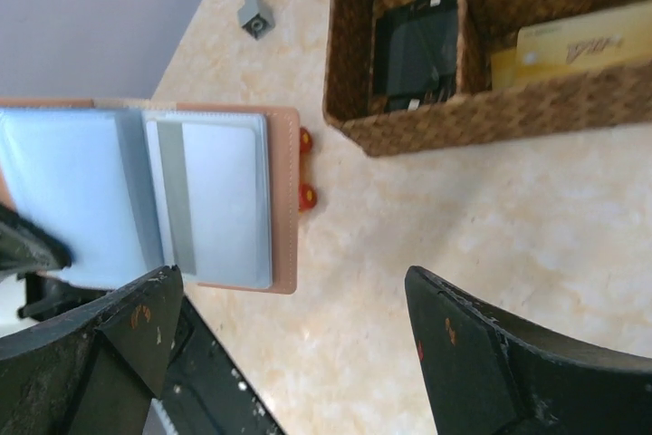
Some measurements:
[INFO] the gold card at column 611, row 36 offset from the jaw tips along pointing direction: 197 mm.
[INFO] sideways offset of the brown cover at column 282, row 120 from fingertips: 4 mm to the left.
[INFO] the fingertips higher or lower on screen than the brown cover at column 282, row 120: Lower.
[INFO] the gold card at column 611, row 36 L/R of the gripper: Right.
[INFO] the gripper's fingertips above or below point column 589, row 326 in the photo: Above.
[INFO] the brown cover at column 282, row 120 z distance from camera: 177 mm.
